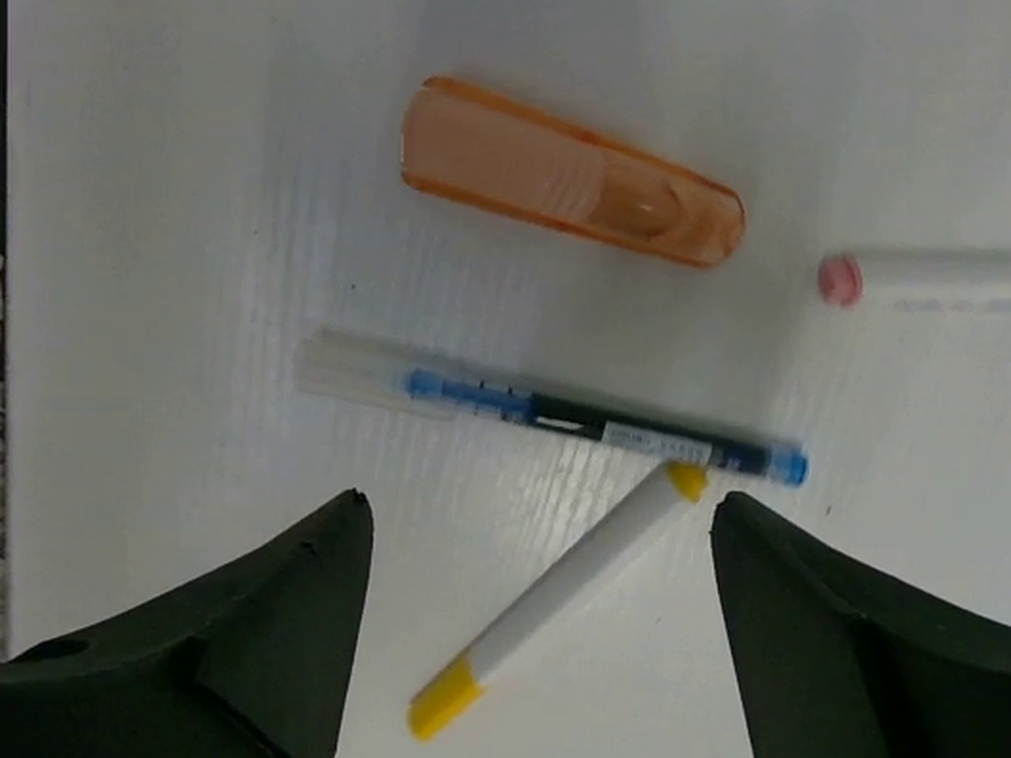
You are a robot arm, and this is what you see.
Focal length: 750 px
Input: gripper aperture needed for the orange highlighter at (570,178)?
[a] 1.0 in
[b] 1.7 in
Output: a
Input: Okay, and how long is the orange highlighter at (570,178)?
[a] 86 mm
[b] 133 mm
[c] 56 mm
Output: a
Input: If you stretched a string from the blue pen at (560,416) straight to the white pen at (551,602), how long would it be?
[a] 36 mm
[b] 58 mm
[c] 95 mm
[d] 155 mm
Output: b
